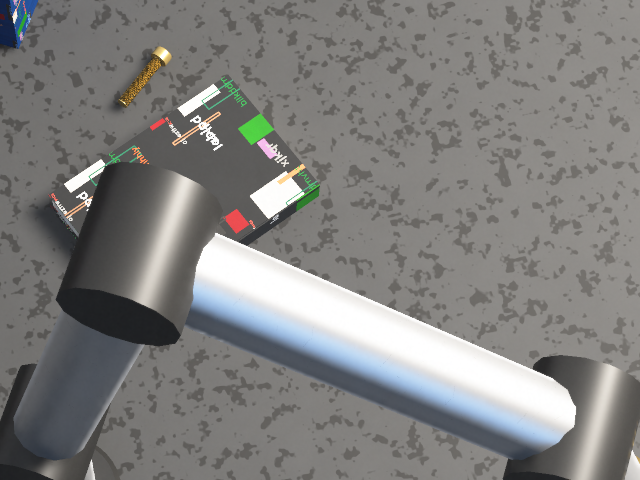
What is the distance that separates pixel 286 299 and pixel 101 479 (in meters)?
0.536

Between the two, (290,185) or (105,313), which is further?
(290,185)

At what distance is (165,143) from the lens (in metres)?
1.851

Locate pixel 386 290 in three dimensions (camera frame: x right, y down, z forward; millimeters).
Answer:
(54, 41, 1835)

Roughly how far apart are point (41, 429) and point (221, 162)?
413 millimetres

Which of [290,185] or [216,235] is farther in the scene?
[290,185]

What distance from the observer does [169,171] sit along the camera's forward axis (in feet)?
3.947

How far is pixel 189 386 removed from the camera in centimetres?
179.7

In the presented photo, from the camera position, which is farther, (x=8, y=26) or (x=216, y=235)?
(x=8, y=26)

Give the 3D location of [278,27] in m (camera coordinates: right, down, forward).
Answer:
(-0.035, -0.179, 1.921)

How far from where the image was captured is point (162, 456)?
1.775 meters

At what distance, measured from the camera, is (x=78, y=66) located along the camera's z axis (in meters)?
1.900

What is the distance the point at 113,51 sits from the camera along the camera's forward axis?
1906 millimetres

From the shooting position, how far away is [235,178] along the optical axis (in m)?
1.841

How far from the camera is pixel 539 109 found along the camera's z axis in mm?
1902

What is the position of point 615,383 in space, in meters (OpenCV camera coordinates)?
(0.174, 0.085, 1.345)

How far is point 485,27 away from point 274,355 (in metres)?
0.740

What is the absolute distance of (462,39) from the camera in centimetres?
192.4

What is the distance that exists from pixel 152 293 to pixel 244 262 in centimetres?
6.7

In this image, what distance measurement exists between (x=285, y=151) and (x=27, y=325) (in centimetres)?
25.1

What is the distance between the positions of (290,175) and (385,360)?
59.2 centimetres
